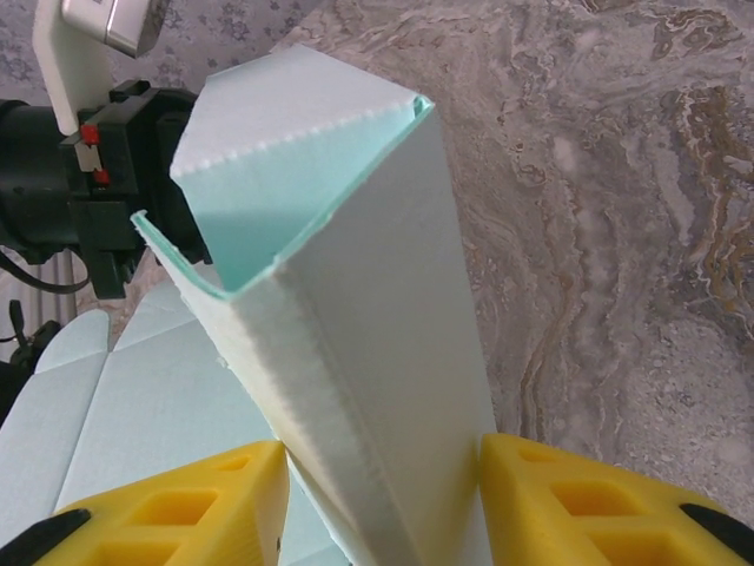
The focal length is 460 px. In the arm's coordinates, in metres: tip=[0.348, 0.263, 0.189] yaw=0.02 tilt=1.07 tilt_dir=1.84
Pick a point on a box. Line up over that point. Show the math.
Box: at (354, 295)
Spot straight below the gripper: (532, 526)
Error right in the image ≈ 0.018 m (as if seen from straight overhead; perspective puts the point's pixel left of the landing spot)
Error up in the image ≈ 0.008 m
Image right, in the arm's axes = (cos(yaw), sin(yaw)) = (cos(0.02), sin(0.02)) = (1.000, 0.020)
Image up, in the arm's axes = (-sin(yaw), cos(yaw)) = (-0.020, 1.000)
Move = error right × image right + error up × image up = 0.018 × (1.000, 0.020) + 0.008 × (-0.020, 1.000) = (0.018, 0.008) m
Goal = tip + move = (0.348, 0.263) + (0.018, 0.008) = (0.366, 0.271) m
Distance to move = √(0.018² + 0.008²) = 0.01970 m
Lined up before moving (within 0.02 m)? 0.01970 < 0.02, so yes
